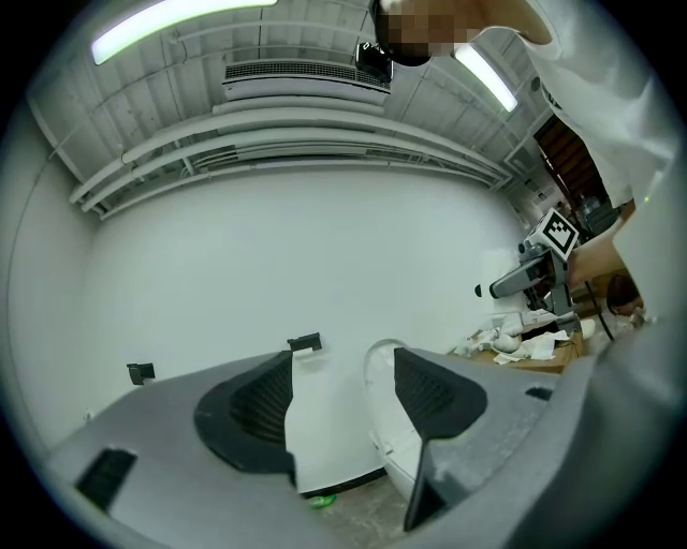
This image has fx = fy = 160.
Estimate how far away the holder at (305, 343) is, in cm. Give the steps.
True size ~ 17.9 cm
Edge pixels: (289, 348), (320, 340)
Apparent size = sqrt((320 - 289)**2 + (348 - 340)**2) = 32 px
Distance from the camera = focal length * true size / apparent size = 160 * 17.9 / 32 = 89.5 cm
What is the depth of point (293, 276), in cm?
100.4
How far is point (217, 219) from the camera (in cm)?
103.5
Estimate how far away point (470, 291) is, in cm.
126.6
